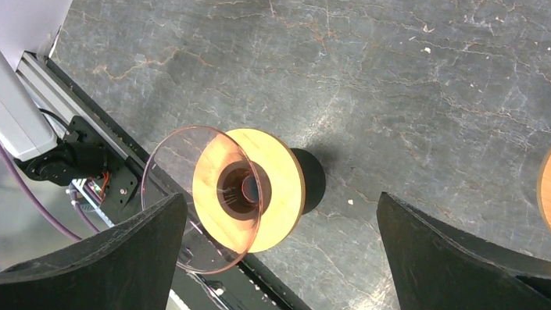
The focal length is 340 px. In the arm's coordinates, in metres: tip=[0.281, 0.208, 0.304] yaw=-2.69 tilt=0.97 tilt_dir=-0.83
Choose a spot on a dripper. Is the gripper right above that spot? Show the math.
Dripper: at (248, 188)
Spot straight below the gripper: (374, 181)
Offset right in the picture ≈ -0.109 m
Offset up in the picture ≈ -0.004 m
Picture right, in the arm's axes = (cos(yaw), sin(yaw)) = (cos(-2.69), sin(-2.69)) = (-0.900, -0.436)
Picture up, in the arm's axes = (-sin(yaw), cos(yaw)) = (0.436, -0.900)
Move = offset right × picture right + offset up × picture up = -0.109 × (-0.900, -0.436) + (-0.004) × (0.436, -0.900) = (0.096, 0.051) m
Goal = tip + move = (0.281, 0.208) + (0.096, 0.051) = (0.377, 0.259) m
Distance to move = √(0.096² + 0.051²) = 0.109 m
Lined up (within 0.02 m)? 0.109 ≥ 0.02, so no
